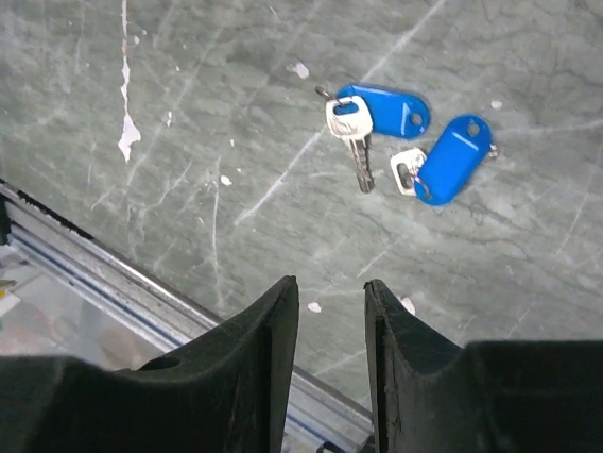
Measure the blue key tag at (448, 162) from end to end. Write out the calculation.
Physical span ~ 4.9 cm
Endpoints: (418, 198), (484, 122)
Span in pixels = sqrt((484 - 418)**2 + (198 - 122)**2) = 101 px
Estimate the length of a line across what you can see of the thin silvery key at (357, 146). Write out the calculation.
Physical span ~ 5.1 cm
Endpoints: (341, 98), (372, 190)
Span in pixels = sqrt((372 - 341)**2 + (190 - 98)**2) = 97 px
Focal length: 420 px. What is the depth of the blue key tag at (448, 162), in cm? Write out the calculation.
Distance from the camera = focal length * physical span / span in pixels = 420 * 4.9 / 101 = 20.4 cm
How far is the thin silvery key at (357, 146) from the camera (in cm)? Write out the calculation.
Distance from the camera = focal length * physical span / span in pixels = 420 * 5.1 / 97 = 22.1 cm
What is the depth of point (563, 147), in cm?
18.4
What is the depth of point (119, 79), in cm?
26.7
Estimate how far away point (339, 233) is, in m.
0.257
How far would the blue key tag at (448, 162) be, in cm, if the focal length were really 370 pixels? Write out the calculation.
Distance from the camera = focal length * physical span / span in pixels = 370 * 4.9 / 101 = 18.0 cm
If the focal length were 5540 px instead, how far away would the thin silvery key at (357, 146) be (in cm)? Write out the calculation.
Distance from the camera = focal length * physical span / span in pixels = 5540 * 5.1 / 97 = 291.3 cm
